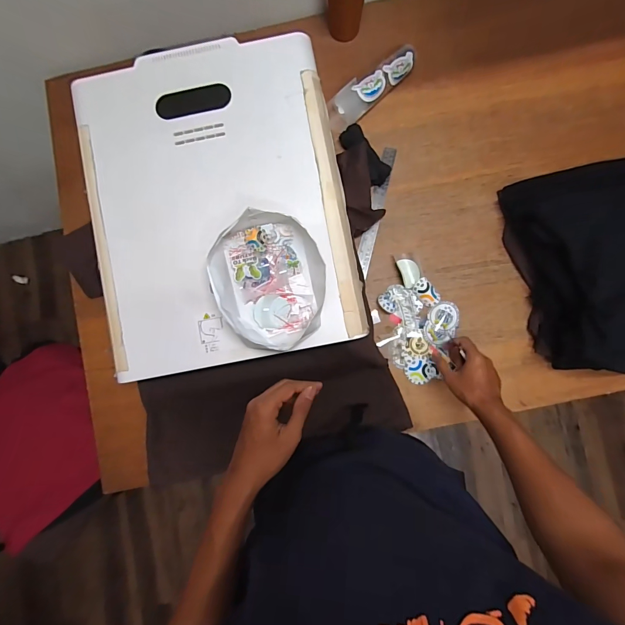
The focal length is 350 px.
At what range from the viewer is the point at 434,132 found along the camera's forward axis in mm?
712

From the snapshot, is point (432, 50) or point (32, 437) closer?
point (432, 50)

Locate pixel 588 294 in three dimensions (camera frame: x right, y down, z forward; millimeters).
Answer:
(439, -29, 552)

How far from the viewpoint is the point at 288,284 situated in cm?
53.1

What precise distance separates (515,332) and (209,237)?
0.60 m

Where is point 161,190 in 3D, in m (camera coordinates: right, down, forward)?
(-0.244, -0.196, 0.560)

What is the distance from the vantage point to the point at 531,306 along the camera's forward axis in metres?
0.68

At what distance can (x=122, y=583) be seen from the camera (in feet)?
4.68

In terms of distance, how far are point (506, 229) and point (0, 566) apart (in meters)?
2.10

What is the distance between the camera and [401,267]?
2.248 ft

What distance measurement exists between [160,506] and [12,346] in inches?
38.26

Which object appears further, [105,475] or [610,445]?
[610,445]

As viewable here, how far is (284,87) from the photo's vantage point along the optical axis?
1.815 ft

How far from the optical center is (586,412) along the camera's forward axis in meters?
1.40

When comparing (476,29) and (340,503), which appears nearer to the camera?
(340,503)

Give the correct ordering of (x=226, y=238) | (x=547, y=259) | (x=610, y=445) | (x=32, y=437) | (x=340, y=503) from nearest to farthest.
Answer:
(x=340, y=503) < (x=226, y=238) < (x=547, y=259) < (x=32, y=437) < (x=610, y=445)

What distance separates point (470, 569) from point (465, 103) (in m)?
0.80

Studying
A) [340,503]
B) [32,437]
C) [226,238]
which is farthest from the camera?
[32,437]

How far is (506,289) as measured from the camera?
2.240 feet

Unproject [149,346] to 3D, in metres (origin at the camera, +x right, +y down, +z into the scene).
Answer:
(-0.265, 0.056, 0.562)

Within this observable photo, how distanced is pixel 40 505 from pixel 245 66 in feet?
3.64

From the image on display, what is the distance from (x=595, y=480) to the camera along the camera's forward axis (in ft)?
4.54

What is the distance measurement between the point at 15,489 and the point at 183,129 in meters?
0.96
